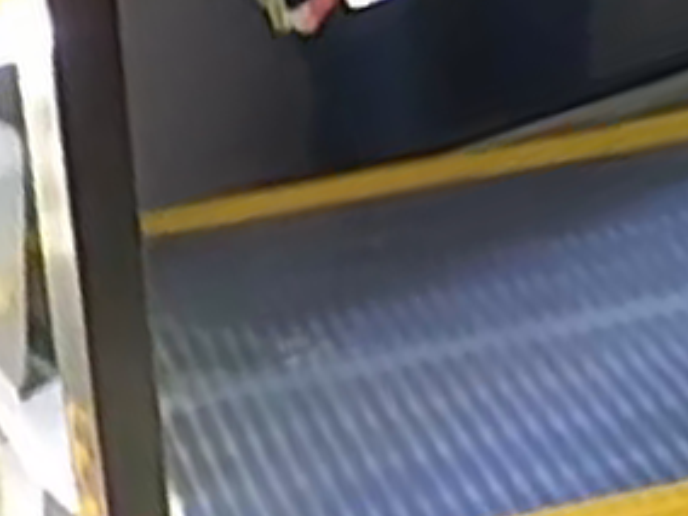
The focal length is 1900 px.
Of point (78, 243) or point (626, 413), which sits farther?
point (626, 413)

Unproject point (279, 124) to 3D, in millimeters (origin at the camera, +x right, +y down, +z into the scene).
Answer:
(-83, -171, 2456)

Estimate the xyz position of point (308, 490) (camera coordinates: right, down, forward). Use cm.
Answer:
(-2.0, 12.9, 105.4)

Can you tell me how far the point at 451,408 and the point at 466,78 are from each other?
1340mm

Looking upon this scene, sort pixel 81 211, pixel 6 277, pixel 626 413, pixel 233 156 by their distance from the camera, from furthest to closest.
pixel 233 156
pixel 626 413
pixel 6 277
pixel 81 211

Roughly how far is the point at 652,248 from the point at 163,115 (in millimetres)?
1472

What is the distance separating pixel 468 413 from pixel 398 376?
4.3 centimetres

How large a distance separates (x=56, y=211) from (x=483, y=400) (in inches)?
15.83

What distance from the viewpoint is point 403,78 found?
7.765 ft

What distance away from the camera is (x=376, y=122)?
2.415 metres

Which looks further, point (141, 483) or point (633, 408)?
point (633, 408)

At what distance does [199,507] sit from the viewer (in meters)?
1.059

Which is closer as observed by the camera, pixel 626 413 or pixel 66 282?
pixel 66 282

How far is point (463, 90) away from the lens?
236.1cm

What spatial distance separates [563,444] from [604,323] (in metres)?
0.079

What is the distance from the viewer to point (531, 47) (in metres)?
2.317

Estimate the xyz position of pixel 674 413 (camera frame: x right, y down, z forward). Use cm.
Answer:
(17.6, 8.3, 102.1)

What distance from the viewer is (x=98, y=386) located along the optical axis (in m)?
0.747

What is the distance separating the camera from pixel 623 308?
107.6 cm

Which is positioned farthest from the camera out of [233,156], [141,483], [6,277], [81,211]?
[233,156]

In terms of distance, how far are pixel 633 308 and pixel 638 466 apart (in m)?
0.106

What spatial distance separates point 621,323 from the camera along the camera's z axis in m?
1.069

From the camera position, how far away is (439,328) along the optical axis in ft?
3.478
